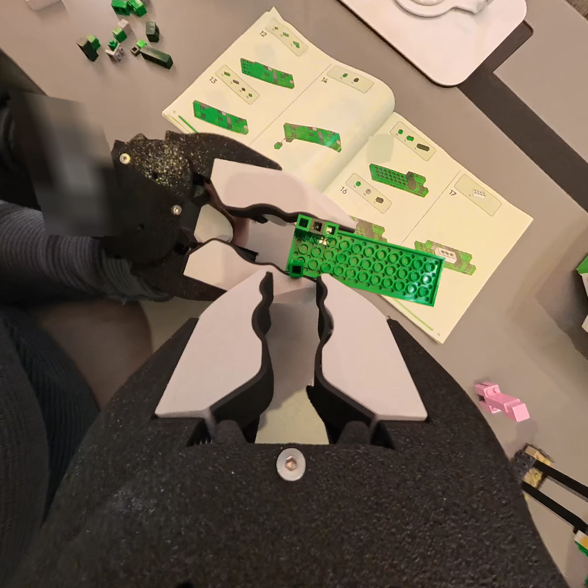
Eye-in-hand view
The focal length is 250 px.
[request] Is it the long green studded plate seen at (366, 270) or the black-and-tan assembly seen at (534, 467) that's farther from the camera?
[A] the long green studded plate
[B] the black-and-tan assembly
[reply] B
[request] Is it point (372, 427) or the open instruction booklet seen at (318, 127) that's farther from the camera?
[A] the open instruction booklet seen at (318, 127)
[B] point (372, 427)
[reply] A
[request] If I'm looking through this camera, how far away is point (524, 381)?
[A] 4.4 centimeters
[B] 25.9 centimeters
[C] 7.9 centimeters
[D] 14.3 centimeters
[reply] B
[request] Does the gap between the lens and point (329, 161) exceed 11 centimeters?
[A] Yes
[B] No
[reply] A
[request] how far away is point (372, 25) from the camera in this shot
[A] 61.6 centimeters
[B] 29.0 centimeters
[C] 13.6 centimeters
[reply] B
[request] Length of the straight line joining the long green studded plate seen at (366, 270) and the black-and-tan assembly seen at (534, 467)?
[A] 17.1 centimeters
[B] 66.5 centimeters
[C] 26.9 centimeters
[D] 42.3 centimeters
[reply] C
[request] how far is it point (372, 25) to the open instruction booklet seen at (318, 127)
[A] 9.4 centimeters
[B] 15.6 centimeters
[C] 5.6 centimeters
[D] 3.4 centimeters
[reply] B
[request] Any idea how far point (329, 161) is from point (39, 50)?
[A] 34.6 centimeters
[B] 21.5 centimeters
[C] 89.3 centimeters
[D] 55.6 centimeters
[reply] A
